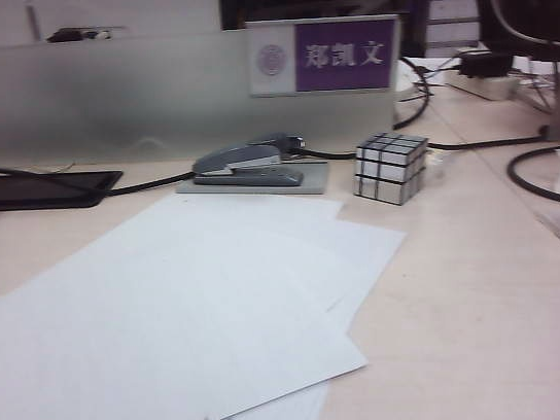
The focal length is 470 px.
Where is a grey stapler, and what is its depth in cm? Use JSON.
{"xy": [240, 165], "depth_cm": 56.5}
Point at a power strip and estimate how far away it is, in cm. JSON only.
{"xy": [492, 88], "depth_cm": 81.7}
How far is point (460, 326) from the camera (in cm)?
33.2
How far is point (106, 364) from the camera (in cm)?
32.5
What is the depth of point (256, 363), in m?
0.31
